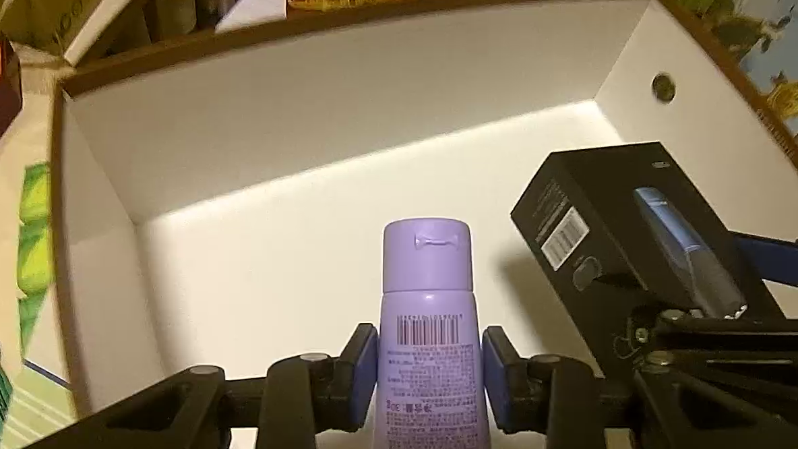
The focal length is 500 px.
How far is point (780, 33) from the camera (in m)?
0.29
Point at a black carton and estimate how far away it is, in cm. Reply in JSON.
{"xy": [626, 241], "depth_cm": 17.3}
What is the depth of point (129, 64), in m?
0.17
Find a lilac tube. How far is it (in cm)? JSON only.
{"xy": [431, 399], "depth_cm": 12.4}
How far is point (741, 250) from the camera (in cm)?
19.7
